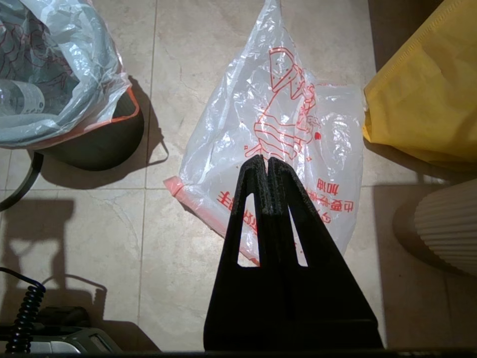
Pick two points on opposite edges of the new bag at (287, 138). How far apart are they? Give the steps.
Actual size ≈ 32.7 cm
Edges: (210, 96), (361, 179)
Size in the image = √((361 − 210)² + (179 − 96)²) = 172 px
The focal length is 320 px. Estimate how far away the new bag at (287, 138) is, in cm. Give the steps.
Depth = focal length × actual size / size in the image = 320 × 32.7 / 172 = 60.8 cm
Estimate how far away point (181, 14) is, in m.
0.75
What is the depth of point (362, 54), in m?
0.73
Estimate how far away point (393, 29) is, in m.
0.74
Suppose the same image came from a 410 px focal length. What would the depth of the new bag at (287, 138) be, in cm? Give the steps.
Depth = focal length × actual size / size in the image = 410 × 32.7 / 172 = 77.9 cm
